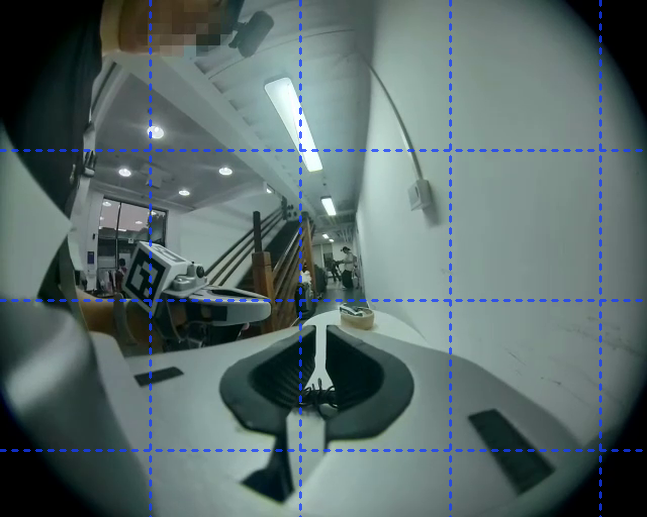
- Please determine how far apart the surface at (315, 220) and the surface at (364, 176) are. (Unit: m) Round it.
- In the real scene, the surface at (315, 220) and the surface at (364, 176) are separated by 2.3 m, point to point.
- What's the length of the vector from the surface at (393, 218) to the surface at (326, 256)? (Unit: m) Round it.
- A string stretched from the surface at (393, 218) to the surface at (326, 256) would measure 3.2 m.
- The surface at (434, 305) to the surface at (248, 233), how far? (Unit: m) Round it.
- From the surface at (434, 305) to the surface at (248, 233) it is 3.6 m.
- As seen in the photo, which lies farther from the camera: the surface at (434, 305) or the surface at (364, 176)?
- When the surface at (434, 305) and the surface at (364, 176) are compared by camera distance, the farther is the surface at (364, 176).
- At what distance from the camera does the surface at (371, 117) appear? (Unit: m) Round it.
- The camera is separated from the surface at (371, 117) by 0.9 m.
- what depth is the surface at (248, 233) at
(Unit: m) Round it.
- Along the camera's viewing axis, the surface at (248, 233) is 3.3 m out.
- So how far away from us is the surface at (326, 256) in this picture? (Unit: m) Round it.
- From the viewpoint of this photo, the surface at (326, 256) is 4.0 m away.
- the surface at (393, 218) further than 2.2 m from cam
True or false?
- false
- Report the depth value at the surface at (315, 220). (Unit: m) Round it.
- The picture puts the surface at (315, 220) at a depth of 3.9 m.
